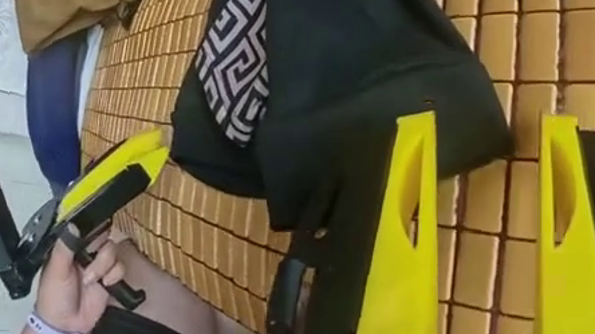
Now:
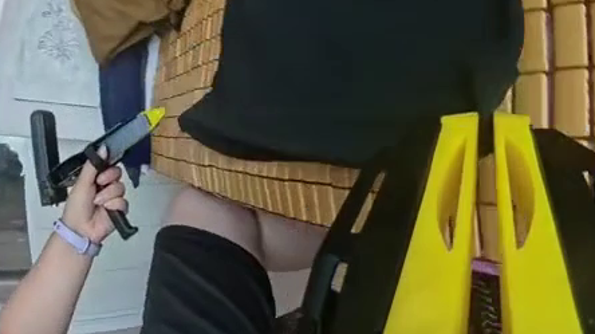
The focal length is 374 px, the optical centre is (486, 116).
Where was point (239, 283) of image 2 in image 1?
out of view
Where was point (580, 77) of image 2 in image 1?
out of view
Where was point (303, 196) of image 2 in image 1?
out of view
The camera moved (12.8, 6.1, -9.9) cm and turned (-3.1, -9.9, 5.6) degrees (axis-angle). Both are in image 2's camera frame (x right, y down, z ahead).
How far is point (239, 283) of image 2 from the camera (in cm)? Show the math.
In image 1: out of view, so can't triangulate
Estimated depth ≈ 37.4 cm
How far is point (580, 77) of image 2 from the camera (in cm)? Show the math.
In image 1: out of view, so can't triangulate
Estimated depth ≈ 19.5 cm
